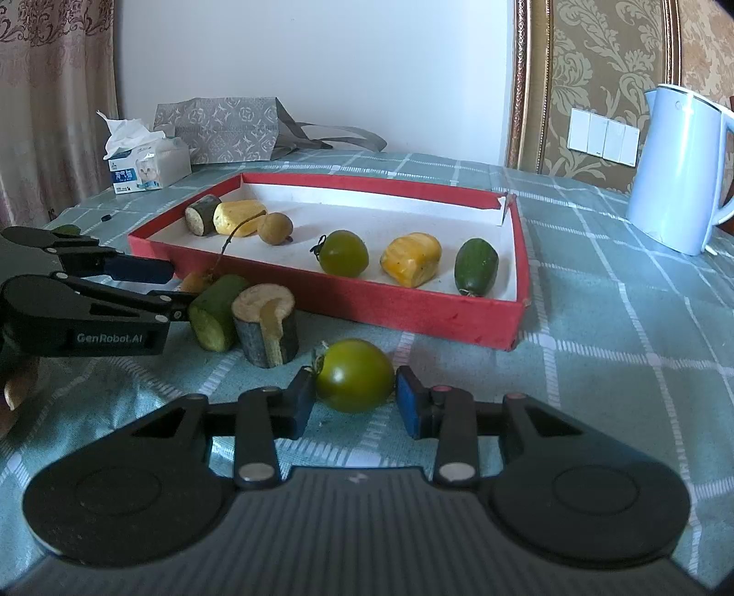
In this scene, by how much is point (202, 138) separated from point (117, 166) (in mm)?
173

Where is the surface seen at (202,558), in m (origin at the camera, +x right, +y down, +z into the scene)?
(-0.022, 0.038, 0.034)

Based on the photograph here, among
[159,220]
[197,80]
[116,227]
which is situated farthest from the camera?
[197,80]

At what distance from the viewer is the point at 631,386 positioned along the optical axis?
154mm

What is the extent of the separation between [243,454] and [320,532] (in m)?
0.027

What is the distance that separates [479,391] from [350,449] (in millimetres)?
74

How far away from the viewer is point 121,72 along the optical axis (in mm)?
834

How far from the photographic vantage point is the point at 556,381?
16.6 centimetres

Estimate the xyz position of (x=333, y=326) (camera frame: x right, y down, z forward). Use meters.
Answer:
(-0.014, 0.022, 0.210)

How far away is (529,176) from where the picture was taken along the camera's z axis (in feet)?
1.744

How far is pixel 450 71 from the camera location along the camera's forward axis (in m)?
0.642

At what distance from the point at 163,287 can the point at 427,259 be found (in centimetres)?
20.7

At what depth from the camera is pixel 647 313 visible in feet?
0.693

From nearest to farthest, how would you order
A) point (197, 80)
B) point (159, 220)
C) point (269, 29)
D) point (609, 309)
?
1. point (609, 309)
2. point (159, 220)
3. point (269, 29)
4. point (197, 80)

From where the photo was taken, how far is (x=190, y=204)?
0.324 metres

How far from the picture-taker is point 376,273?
10.15 inches

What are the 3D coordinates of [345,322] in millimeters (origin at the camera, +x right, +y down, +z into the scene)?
(-7, 19, 213)

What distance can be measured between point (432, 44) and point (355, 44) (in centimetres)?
18.4

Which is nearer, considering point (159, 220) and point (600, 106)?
point (159, 220)

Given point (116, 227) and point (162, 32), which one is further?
point (162, 32)

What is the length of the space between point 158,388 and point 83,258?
0.331ft

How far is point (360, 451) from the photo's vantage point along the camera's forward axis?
138 mm

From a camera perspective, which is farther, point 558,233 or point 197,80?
point 197,80
